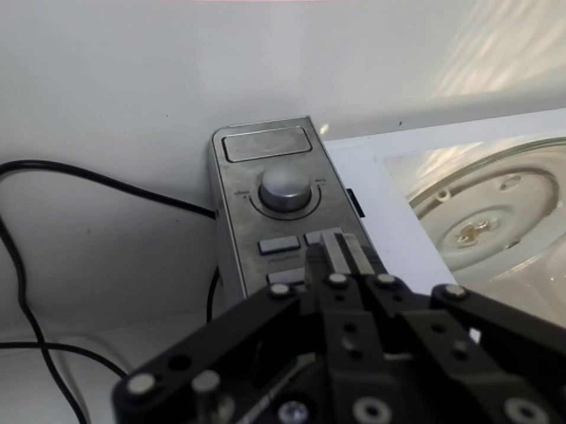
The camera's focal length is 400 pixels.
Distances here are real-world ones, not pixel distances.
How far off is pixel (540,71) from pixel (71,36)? 36.9 cm
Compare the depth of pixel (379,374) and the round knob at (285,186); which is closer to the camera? Pixel (379,374)
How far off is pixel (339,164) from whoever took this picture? 31.5 cm
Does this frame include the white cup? No
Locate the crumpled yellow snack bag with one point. Crumpled yellow snack bag not visible
